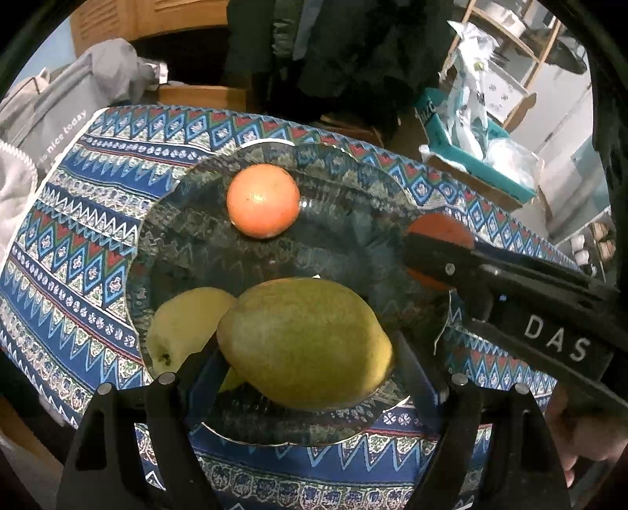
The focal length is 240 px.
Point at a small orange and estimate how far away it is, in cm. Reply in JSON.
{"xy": [262, 195], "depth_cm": 17.7}
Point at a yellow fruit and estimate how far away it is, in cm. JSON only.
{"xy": [306, 340], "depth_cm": 8.3}
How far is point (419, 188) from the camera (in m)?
0.26
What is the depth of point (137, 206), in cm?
20.4
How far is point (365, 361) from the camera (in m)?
0.09
